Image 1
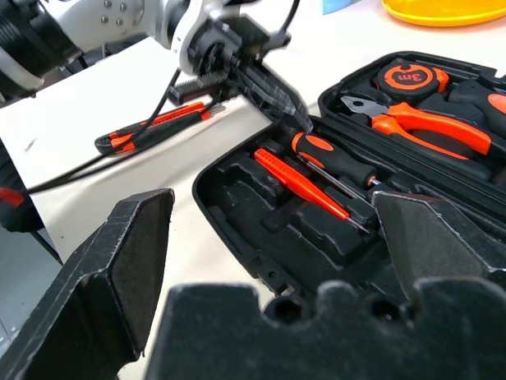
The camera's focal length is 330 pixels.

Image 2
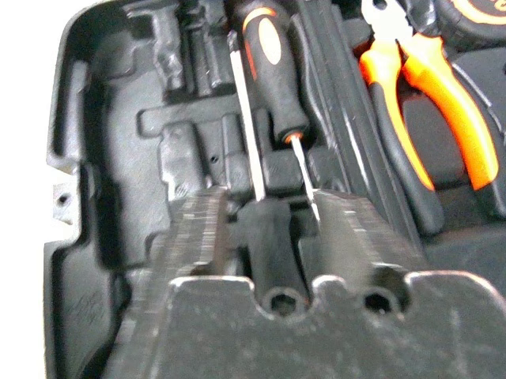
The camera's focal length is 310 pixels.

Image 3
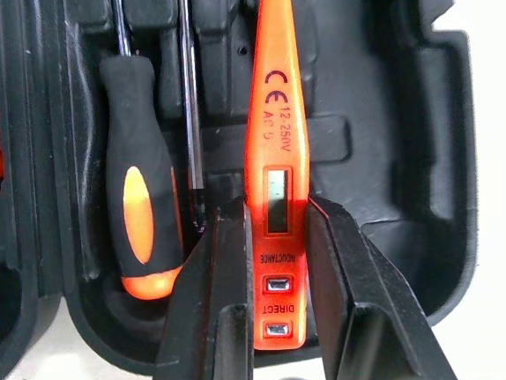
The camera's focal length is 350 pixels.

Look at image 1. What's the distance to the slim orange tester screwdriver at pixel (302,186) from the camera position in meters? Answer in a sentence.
From the lens, the slim orange tester screwdriver at pixel (302,186) is about 0.257 metres away.
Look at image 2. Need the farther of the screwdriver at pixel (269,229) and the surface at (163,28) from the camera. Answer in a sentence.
Between the surface at (163,28) and the screwdriver at pixel (269,229), the one that lies farther from the camera is the surface at (163,28).
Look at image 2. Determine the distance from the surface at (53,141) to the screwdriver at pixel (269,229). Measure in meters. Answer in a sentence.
The surface at (53,141) and the screwdriver at pixel (269,229) sit about 0.117 metres from each other.
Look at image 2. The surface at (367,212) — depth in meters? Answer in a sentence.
The camera sees the surface at (367,212) at a depth of 0.071 metres.
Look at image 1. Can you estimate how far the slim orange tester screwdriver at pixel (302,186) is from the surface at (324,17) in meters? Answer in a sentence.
The 3D distance between the surface at (324,17) and the slim orange tester screwdriver at pixel (302,186) comes to 0.393 metres.
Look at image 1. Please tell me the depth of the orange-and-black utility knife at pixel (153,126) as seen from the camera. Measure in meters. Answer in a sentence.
The orange-and-black utility knife at pixel (153,126) appears at a camera distance of 0.377 metres.
